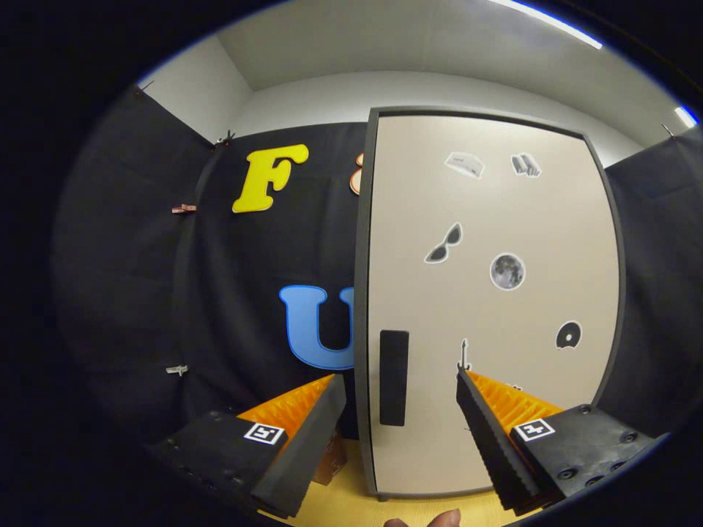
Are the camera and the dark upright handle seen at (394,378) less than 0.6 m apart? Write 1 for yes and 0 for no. 1
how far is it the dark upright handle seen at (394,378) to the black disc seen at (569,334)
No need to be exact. ~0.22 m
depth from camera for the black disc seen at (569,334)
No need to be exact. Maybe 0.19 m.
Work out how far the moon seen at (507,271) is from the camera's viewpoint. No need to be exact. The moon seen at (507,271) sits about 0.22 m away.
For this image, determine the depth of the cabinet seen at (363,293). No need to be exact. Estimated at 0.26 m.
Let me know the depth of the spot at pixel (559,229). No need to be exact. I'd say 0.20 m.
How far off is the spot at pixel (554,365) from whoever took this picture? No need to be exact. It's roughly 0.19 m from the lens.
